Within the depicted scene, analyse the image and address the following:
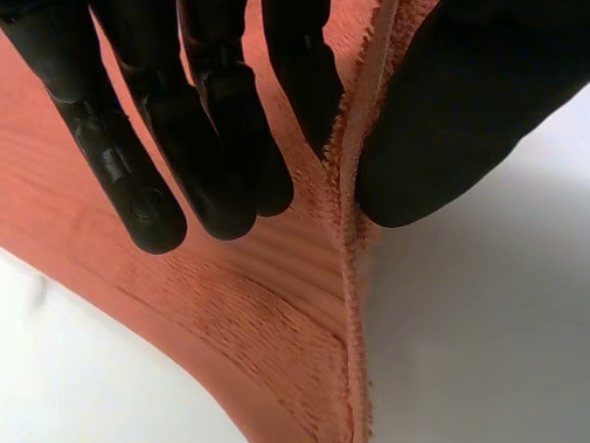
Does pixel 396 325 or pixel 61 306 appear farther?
pixel 61 306

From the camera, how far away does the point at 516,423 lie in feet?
0.530

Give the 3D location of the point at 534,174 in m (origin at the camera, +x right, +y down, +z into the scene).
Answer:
(0.092, -0.018, 0.181)

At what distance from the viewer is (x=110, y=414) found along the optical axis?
0.234 metres

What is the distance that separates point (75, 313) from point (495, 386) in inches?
8.67

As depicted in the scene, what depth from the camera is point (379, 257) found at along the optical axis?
0.623ft

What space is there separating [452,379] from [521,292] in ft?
0.135

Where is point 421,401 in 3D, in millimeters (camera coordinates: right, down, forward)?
(48, 68, 172)

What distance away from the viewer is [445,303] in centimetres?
17.8

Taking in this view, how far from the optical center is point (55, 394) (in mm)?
249

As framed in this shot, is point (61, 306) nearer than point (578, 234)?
No

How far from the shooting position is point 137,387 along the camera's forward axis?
23.3 cm

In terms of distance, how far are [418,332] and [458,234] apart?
0.137 ft

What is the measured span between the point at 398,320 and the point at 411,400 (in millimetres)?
30

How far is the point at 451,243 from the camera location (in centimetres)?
18.3

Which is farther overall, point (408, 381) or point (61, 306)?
point (61, 306)

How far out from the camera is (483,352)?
17.0cm

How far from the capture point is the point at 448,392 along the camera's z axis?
170 mm

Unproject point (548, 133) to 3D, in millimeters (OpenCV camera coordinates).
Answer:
(98, -34, 183)

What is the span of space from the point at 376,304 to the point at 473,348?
0.129ft

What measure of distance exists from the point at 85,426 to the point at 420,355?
182mm
